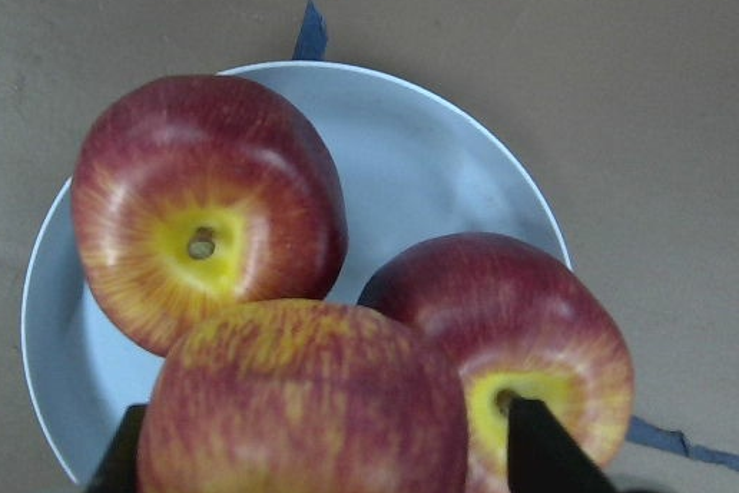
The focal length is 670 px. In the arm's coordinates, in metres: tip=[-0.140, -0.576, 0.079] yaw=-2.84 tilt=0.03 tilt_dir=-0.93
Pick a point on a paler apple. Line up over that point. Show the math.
Paler apple: at (301, 413)
Where the gripper would land: (319, 326)
Gap right in the image ≈ -0.008 m
Gap up in the image ≈ 0.021 m, ignoring height (the point only appears below the landing spot because of the viewpoint)
Image right, in the arm's axes = (cos(yaw), sin(yaw)) = (cos(-2.84), sin(-2.84)) = (-0.955, -0.297)
Image up, in the arm's axes = (-sin(yaw), cos(yaw)) = (0.297, -0.955)
Move = gap right × image right + gap up × image up = -0.008 × (-0.955, -0.297) + 0.021 × (0.297, -0.955) = (0.014, -0.018) m
Target = tip + move = (-0.140, -0.576) + (0.014, -0.018) = (-0.126, -0.594) m
Length of the move = √(0.014² + (-0.018)²) = 0.023 m
Lined up before the move (within 0.02 m)? 0.023 ≥ 0.02, so no
